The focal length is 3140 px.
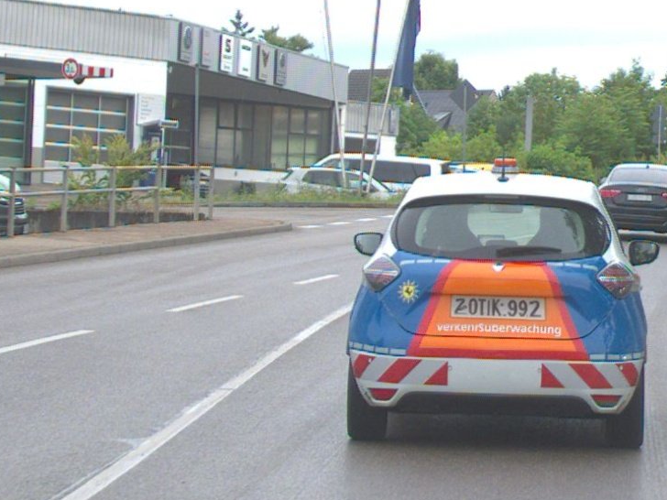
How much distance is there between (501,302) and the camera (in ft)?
55.4

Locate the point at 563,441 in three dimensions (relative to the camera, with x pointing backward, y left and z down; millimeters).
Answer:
(-17626, -1296, 1071)

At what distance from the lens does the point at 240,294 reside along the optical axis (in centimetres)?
3114

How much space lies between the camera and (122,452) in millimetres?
16411

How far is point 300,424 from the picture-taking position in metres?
18.3

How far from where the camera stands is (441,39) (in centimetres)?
7516

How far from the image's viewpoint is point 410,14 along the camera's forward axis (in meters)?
73.6

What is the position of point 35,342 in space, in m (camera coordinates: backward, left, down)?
(-23.76, 2.23, 0.69)

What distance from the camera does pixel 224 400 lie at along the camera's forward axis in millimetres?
19807

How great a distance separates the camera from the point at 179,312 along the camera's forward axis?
91.2ft

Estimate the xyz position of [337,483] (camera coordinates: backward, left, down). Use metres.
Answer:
(-15.18, -0.02, 1.12)

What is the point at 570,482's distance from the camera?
15723mm
